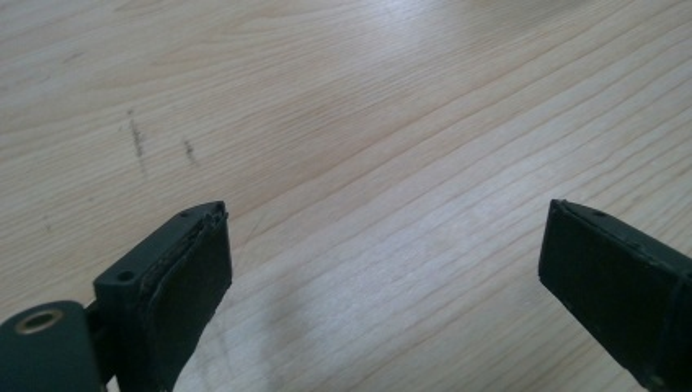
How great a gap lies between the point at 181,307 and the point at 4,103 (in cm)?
18.9

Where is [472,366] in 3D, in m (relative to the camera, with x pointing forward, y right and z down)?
(0.113, 0.040, 0.054)

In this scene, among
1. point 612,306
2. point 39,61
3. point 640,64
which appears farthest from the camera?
point 39,61

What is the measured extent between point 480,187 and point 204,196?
11.2 centimetres

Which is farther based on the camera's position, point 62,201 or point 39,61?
point 39,61

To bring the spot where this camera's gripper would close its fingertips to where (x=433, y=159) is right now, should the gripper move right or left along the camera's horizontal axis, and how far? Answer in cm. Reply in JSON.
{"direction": "right", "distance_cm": 2.6}

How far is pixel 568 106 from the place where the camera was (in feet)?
0.50

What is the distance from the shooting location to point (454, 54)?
6.72 inches

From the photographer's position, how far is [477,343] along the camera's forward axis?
0.378 ft

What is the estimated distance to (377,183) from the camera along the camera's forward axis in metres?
0.14

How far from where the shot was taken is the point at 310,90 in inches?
6.60

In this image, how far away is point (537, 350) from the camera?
113mm

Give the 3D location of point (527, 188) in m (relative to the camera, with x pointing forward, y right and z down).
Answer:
(0.138, 0.071, -0.003)

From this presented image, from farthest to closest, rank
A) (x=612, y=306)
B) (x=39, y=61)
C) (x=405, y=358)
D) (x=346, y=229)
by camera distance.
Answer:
1. (x=39, y=61)
2. (x=346, y=229)
3. (x=405, y=358)
4. (x=612, y=306)

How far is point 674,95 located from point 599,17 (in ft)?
0.17

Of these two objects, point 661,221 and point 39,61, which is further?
point 39,61

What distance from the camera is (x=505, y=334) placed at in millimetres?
116

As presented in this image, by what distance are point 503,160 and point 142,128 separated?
0.16 meters

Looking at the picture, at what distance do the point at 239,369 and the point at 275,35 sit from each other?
0.16 metres

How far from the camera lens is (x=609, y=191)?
134 millimetres

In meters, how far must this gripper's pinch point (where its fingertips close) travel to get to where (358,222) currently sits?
0.02

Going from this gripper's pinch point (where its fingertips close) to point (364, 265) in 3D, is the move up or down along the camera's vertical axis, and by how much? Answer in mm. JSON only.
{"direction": "down", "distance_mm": 18}

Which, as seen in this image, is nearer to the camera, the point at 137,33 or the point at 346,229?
the point at 346,229

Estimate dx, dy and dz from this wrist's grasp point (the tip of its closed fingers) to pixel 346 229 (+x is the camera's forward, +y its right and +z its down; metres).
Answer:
(0.023, -0.009, 0.005)

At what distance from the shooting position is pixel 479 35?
17.5cm

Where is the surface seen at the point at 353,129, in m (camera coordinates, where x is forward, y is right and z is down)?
(0.156, 0.003, -0.029)
